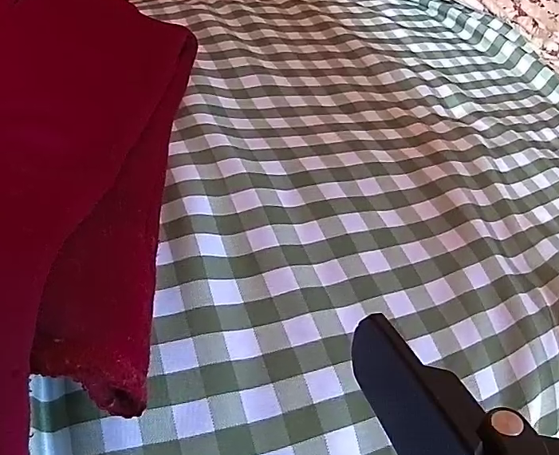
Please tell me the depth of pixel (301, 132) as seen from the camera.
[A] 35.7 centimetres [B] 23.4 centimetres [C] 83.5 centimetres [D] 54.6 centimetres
[A]
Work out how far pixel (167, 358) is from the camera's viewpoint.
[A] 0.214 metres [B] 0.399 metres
[A]
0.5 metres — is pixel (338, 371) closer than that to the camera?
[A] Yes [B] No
[A]
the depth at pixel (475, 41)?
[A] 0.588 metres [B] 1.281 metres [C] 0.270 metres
[A]
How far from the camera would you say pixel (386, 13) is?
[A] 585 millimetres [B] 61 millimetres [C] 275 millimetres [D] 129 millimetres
[A]
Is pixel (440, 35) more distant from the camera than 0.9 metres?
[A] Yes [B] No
[B]
